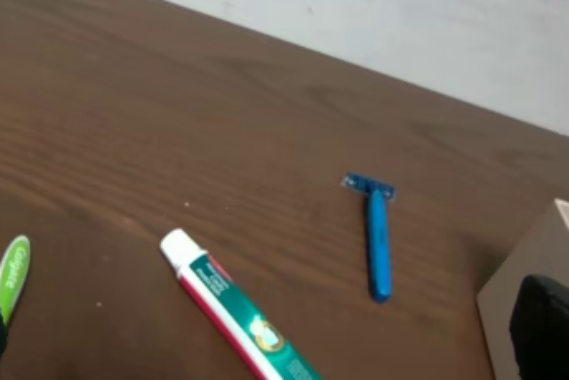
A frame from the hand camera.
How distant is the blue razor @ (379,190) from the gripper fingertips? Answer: 32.5 centimeters
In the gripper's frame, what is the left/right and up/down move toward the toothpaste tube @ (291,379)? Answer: right 2.2 centimeters; down 15.1 centimeters
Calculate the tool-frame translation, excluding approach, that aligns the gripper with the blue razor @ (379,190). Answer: right 10.0 centimeters; down 15.5 centimeters
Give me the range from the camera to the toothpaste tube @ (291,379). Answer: 25.4 centimeters
